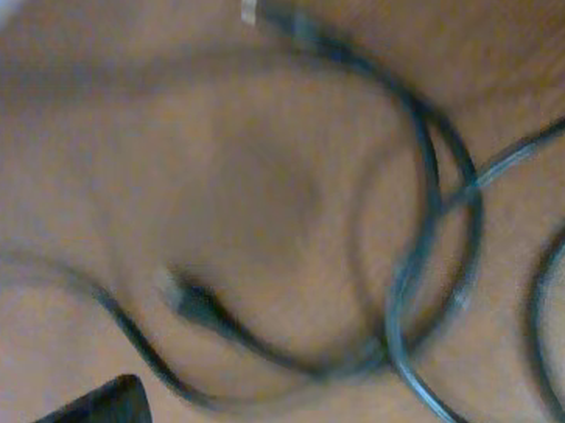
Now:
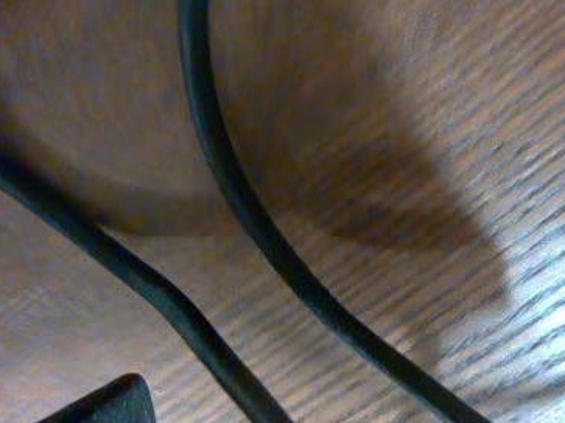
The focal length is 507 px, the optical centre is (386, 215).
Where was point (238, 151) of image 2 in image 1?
[557, 393]
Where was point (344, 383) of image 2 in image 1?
out of view
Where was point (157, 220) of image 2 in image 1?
out of view
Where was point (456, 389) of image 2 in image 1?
out of view
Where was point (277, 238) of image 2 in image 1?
out of view
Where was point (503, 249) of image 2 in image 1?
out of view
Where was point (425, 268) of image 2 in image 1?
out of view
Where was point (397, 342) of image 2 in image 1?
out of view
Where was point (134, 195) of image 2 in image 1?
[505, 420]
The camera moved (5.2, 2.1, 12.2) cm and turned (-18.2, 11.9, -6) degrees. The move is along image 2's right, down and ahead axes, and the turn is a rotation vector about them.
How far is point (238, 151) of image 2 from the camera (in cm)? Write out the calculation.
Match in image 1: (557, 393)
Lens distortion: small
Corrected for the turn = (557, 393) rotated by (18.2, -11.9, 6) degrees = (430, 231)
Disparity in x = 430 - 238 = 192 px
Pixels from centre = 430 - 386 = 44 px
Depth = (focal length × move right - pixels from centre × move ahead) / disparity = (507 × 5.2 - 44 × 12.2) / 192 = (2636.4 - 536.8) / 192 = 2099.6 / 192 = 10.9 cm
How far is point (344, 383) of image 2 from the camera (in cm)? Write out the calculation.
Match in image 1: out of view, so can't triangulate
Estimated depth ≈ 12.1 cm
